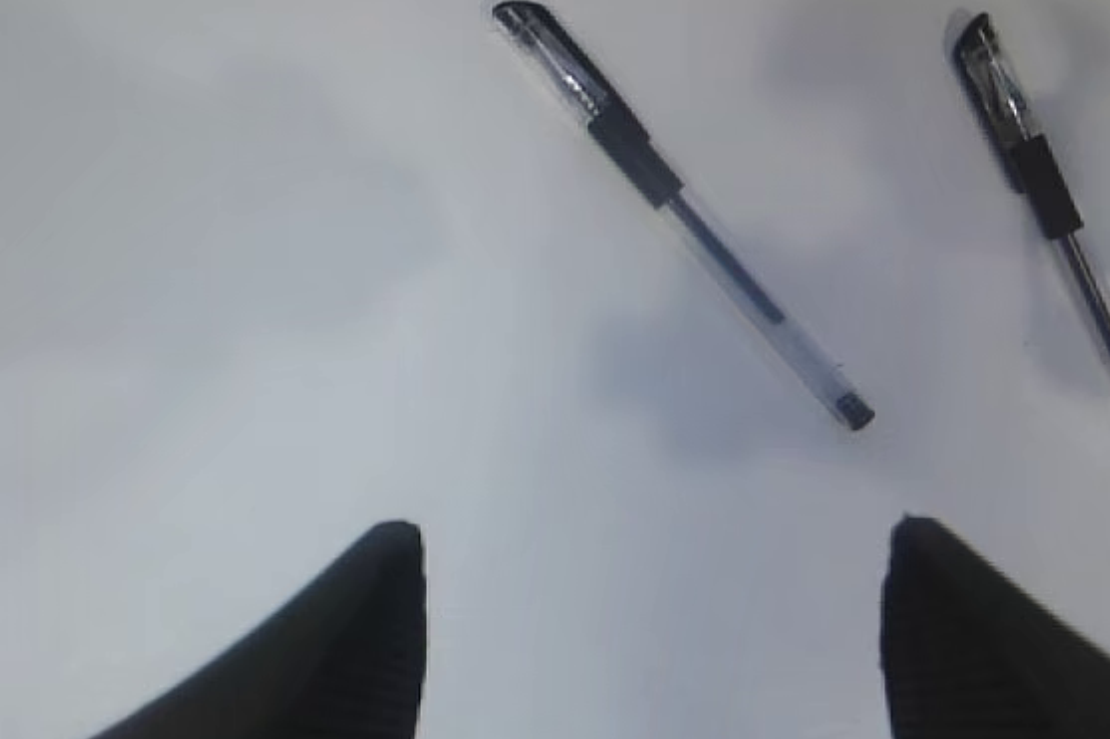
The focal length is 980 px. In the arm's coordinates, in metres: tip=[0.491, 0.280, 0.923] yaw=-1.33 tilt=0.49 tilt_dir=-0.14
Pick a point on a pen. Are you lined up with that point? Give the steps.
Pen: pixel (608, 120)
Going straight down, the gripper lands at: (545, 494)
Error right in the picture ≈ 0.014 m
Error up in the picture ≈ 0.100 m
Picture right, in the arm's axes = (cos(yaw), sin(yaw)) = (cos(-1.33), sin(-1.33)) = (0.238, -0.971)
Picture up, in the arm's axes = (-sin(yaw), cos(yaw)) = (0.971, 0.238)
Move = error right · picture right + error up · picture up = 0.014 · (0.238, -0.971) + 0.100 · (0.971, 0.238) = (0.100, 0.010) m
Target = tip + move = (0.491, 0.280) + (0.100, 0.010) = (0.591, 0.290) m
Length of the move = √(0.100² + 0.010²) = 0.100 m
Lined up (within 0.02 m)? 0.100 ≥ 0.02, so no
